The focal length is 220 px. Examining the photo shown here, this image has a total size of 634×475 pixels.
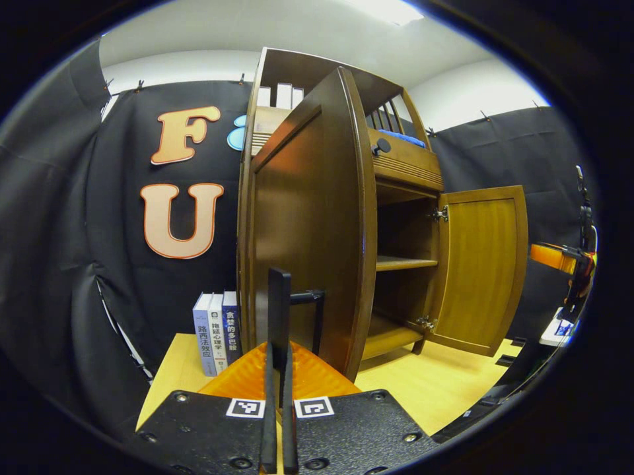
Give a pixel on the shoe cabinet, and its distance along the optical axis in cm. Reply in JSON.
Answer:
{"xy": [400, 218], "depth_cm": 74.3}

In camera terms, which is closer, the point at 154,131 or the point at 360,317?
the point at 360,317

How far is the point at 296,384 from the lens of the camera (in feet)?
0.250

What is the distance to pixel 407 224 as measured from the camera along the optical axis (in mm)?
710

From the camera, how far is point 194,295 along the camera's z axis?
710 millimetres

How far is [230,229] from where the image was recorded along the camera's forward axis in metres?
0.738

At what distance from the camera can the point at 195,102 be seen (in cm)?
64.8

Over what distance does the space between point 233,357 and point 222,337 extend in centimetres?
8.5

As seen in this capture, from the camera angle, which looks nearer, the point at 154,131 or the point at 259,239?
the point at 259,239

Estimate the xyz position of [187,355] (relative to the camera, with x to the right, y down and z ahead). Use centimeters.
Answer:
(-41.1, 45.7, 49.9)

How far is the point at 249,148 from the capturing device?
35.7 centimetres

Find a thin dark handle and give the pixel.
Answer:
(318, 318)

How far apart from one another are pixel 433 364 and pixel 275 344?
2.296 ft

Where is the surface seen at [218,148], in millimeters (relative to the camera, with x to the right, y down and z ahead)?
(-374, -410, 700)

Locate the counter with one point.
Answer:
[433,389]

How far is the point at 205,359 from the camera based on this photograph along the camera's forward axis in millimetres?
425

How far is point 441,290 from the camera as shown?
21.91 inches

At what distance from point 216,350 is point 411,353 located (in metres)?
0.651

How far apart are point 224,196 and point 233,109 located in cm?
48.1

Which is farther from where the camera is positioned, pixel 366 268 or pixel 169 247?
pixel 169 247
